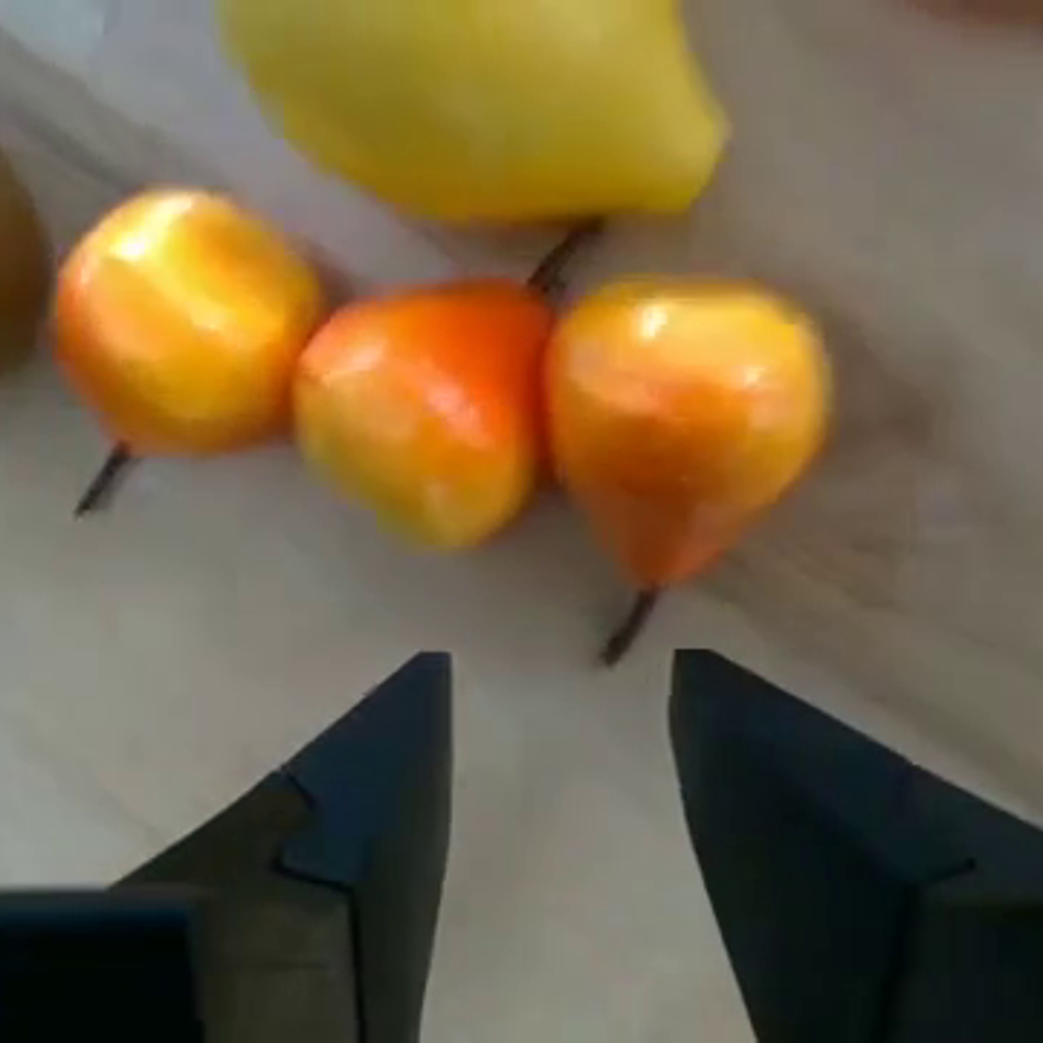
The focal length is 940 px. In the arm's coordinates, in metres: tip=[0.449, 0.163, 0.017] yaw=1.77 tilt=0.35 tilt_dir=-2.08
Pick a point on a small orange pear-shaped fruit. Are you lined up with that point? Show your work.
Small orange pear-shaped fruit: at (685, 357)
Spot straight below the gripper: (606, 640)
Error right in the picture ≈ 0.011 m
Error up in the picture ≈ 0.036 m
Picture right, in the arm's axes = (cos(yaw), sin(yaw)) = (cos(1.77), sin(1.77)) = (-0.198, 0.980)
Picture up, in the arm's axes = (-sin(yaw), cos(yaw)) = (-0.980, -0.198)
Move = error right · picture right + error up · picture up = 0.011 · (-0.198, 0.980) + 0.036 · (-0.980, -0.198) = (-0.037, 0.004) m
Goal = tip + move = (0.449, 0.163) + (-0.037, 0.004) = (0.412, 0.167) m
Length of the move = √((-0.037)² + 0.004²) = 0.037 m
Lined up (within 0.02 m)? 0.037 ≥ 0.02, so no
